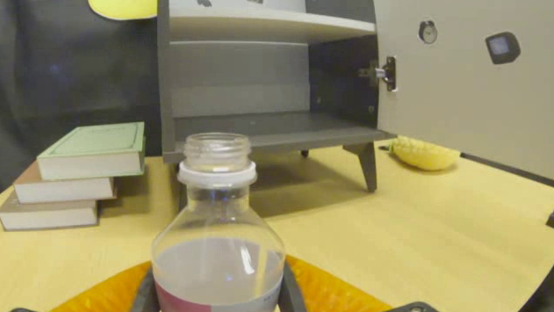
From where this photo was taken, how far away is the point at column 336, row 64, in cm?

58.4

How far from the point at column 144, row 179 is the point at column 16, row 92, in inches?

19.7

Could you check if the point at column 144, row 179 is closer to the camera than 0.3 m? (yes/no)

no

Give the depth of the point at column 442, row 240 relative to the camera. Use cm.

36.9

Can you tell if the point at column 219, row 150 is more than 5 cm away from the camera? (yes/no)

yes

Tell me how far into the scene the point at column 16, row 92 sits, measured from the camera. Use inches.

20.0

